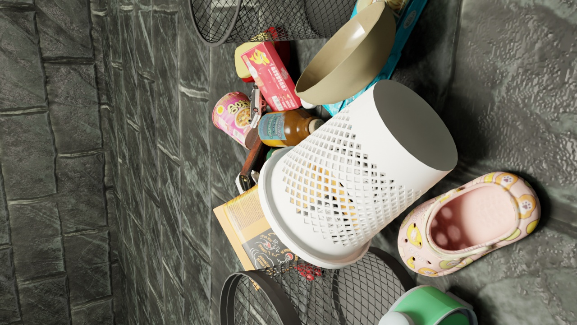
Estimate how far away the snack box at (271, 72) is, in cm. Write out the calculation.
Opposite edges: (255, 46), (292, 110)
True size ≈ 13.8 cm
Size in the image = √((292 - 255)² + (110 - 46)²) = 74 px
Focal length ≈ 410 px
Depth = focal length × true size / size in the image = 410 × 13.8 / 74 = 76.5 cm
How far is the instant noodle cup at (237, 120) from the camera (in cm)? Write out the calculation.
Opposite edges: (214, 107), (257, 138)
True size ≈ 11.5 cm
Size in the image = √((257 - 214)² + (138 - 107)²) = 53 px
Depth = focal length × true size / size in the image = 410 × 11.5 / 53 = 89.0 cm
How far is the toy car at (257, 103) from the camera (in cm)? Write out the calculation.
Opposite edges: (255, 83), (254, 128)
True size ≈ 9.0 cm
Size in the image = √((255 - 254)² + (128 - 83)²) = 45 px
Depth = focal length × true size / size in the image = 410 × 9.0 / 45 = 82.0 cm
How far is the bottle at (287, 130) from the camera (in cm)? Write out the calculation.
Opposite edges: (257, 130), (324, 122)
True size ≈ 12.0 cm
Size in the image = √((324 - 257)² + (130 - 122)²) = 67 px
Depth = focal length × true size / size in the image = 410 × 12.0 / 67 = 73.4 cm
